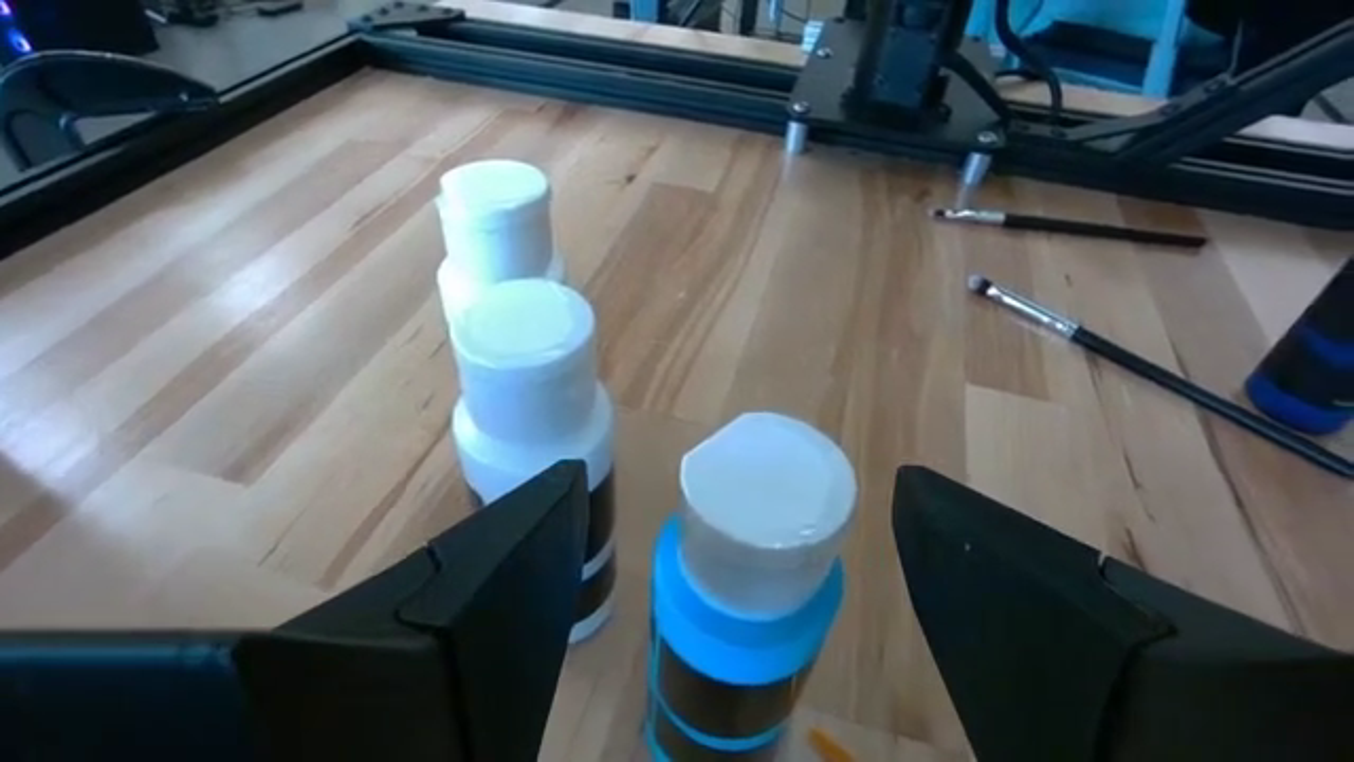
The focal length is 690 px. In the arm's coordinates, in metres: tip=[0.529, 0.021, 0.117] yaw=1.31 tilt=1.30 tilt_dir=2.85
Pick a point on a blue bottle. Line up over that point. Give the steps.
Blue bottle: at (745, 583)
Going straight down, the gripper lands at: (744, 505)
Error right in the image ≈ 0.000 m
Error up in the image ≈ -0.012 m
Image right, in the arm's axes = (cos(yaw), sin(yaw)) = (cos(1.31), sin(1.31)) = (0.258, 0.966)
Image up, in the arm's axes = (-sin(yaw), cos(yaw)) = (-0.966, 0.258)
Move = error right × image right + error up × image up = 0.000 × (0.258, 0.966) + (-0.012) × (-0.966, 0.258) = (0.012, -0.003) m
Goal = tip + move = (0.529, 0.021) + (0.012, -0.003) = (0.541, 0.018) m
Length of the move = √(0.012² + (-0.003)²) = 0.012 m
Lined up before the move (within 0.02 m)? 0.012 < 0.02, so yes
